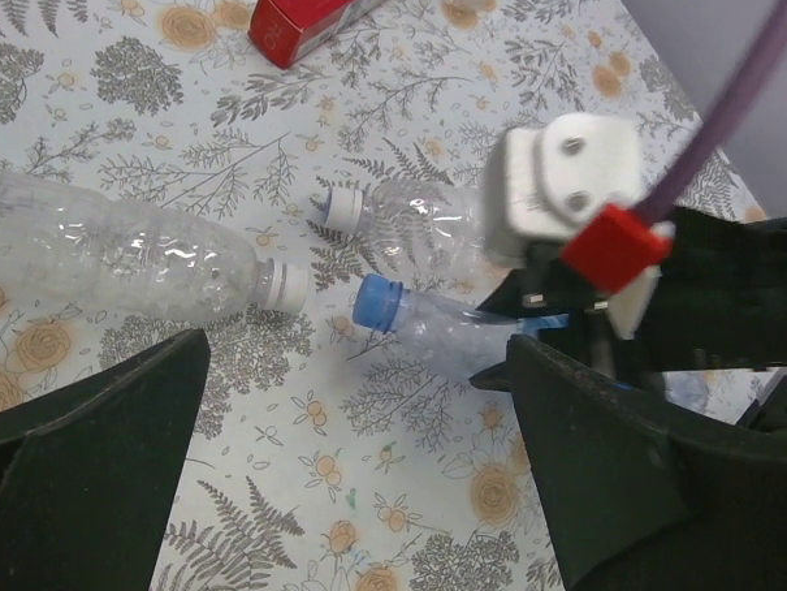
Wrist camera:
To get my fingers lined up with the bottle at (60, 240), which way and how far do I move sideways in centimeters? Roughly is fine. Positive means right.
-16
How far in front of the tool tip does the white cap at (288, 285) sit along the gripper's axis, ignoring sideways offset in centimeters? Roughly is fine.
11
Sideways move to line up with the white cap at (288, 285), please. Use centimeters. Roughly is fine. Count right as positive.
-4
